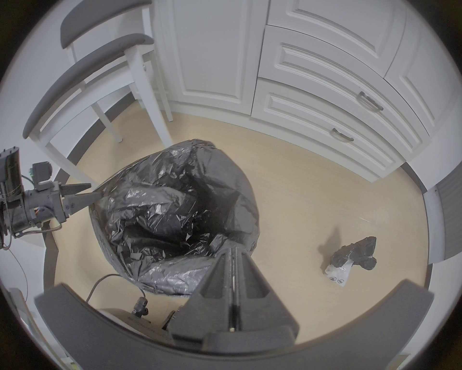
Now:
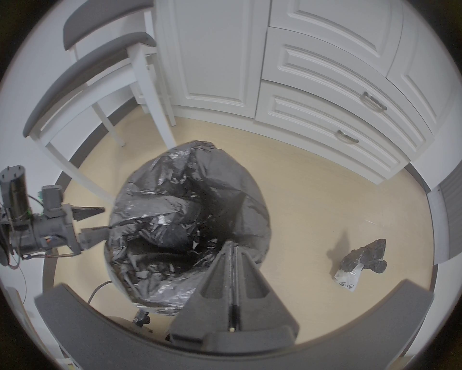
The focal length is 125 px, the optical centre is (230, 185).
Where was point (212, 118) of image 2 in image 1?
[208, 114]
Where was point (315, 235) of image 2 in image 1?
[306, 230]
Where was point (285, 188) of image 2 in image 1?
[278, 184]
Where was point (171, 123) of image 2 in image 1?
[168, 119]
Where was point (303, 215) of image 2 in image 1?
[295, 211]
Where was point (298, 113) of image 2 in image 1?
[293, 111]
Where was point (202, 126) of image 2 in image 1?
[198, 122]
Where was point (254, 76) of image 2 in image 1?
[250, 74]
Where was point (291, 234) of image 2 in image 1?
[283, 229]
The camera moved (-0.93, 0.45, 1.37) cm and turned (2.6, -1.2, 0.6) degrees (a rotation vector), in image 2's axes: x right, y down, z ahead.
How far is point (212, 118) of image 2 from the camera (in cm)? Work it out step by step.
Same point in image 1: (208, 114)
Lens distortion: too large to triangulate
Depth by eye: about 60.7 cm
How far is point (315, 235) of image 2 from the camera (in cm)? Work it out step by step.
Same point in image 1: (306, 230)
Lens distortion: too large to triangulate
Depth by eye: about 36.0 cm
